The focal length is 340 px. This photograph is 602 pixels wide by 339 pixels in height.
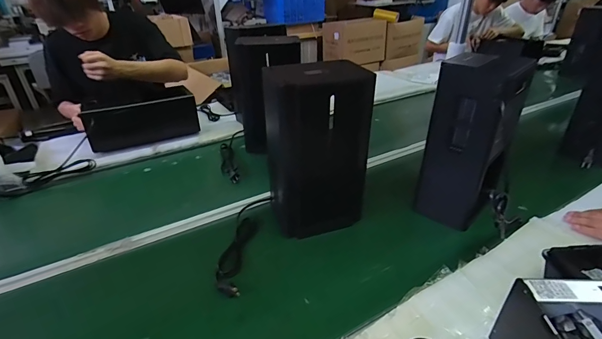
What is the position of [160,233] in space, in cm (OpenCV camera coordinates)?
(-32.0, 14.7, 77.4)

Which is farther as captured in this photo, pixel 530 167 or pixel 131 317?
pixel 530 167

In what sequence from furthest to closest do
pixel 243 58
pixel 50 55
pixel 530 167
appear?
pixel 50 55 → pixel 530 167 → pixel 243 58

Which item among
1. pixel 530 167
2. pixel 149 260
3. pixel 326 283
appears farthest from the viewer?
pixel 530 167

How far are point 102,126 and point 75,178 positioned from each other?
18.3 cm

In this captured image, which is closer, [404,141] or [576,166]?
[576,166]

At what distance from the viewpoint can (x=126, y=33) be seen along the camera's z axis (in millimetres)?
1363

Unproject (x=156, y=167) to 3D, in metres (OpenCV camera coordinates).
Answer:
(-0.464, -0.008, 1.085)

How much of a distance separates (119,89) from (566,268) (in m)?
1.39

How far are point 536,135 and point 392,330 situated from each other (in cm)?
84.9

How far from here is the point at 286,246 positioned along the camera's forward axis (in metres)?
0.75

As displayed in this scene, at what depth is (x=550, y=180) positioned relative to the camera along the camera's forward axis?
3.647ft

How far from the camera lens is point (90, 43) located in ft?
4.28

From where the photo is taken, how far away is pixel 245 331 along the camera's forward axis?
55.7cm

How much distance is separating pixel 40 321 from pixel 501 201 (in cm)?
85.9

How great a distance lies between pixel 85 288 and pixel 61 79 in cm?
97.2

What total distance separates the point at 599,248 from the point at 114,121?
125.8 centimetres

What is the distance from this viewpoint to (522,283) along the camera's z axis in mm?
444

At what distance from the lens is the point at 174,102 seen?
1.17 metres

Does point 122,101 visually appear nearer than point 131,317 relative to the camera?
No

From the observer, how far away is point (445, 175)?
77.4 cm

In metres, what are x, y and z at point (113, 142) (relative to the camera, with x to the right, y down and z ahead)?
(-0.619, -0.088, 1.115)

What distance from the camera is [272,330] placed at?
55.4cm
